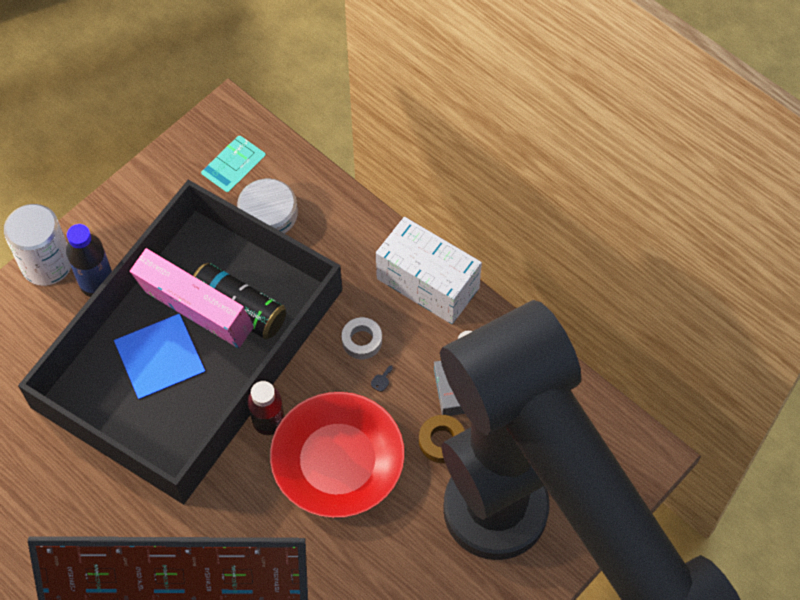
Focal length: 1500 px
The camera sees the box @ 192,298 at a depth of 1.99 metres.
The distance from the bottle @ 265,408 to the box @ 192,298 is 0.18 metres.
The segment joining the spot at pixel 54,376 and the spot at pixel 379,489 has a length of 0.47 metres.
